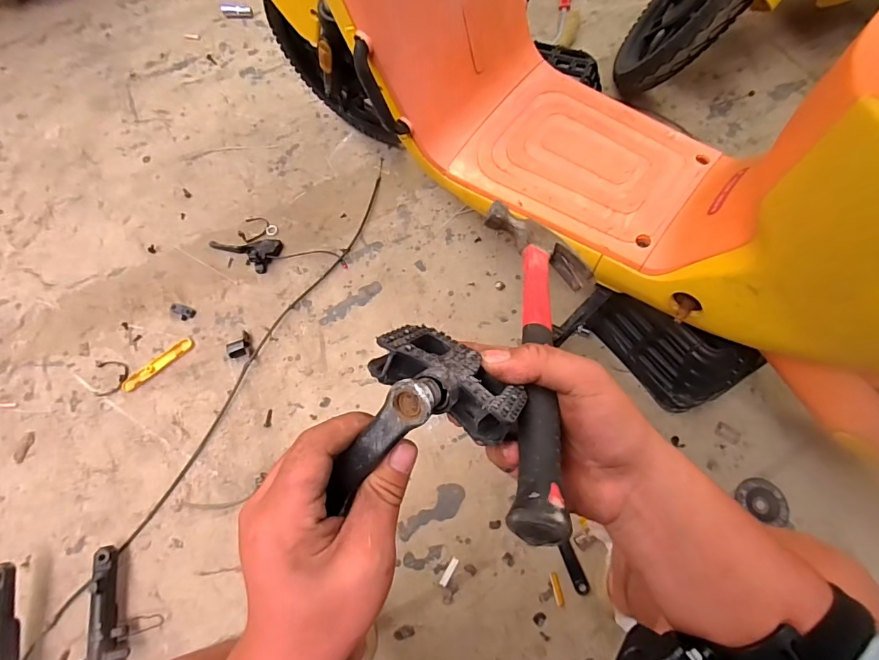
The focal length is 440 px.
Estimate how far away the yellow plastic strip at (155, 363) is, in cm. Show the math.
Endpoints: (122, 389), (193, 340)
Real span: about 17.4 cm
Span in the image = sqrt((193 - 122)^2 + (389 - 340)^2) = 86 px
Depth = focal length * real span / span in the image = 440 * 17.4 / 86 = 89.0 cm
